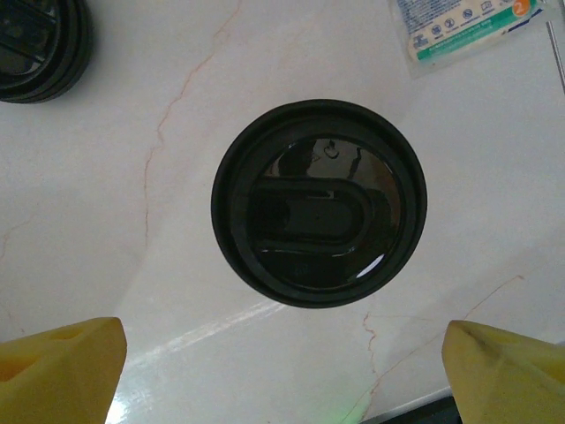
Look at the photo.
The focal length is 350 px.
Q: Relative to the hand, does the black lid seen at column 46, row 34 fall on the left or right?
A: left
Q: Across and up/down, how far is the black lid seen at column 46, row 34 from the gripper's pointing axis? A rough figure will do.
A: 14 centimeters left / 7 centimeters up
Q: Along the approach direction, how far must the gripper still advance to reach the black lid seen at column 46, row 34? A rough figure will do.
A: about 16 centimeters
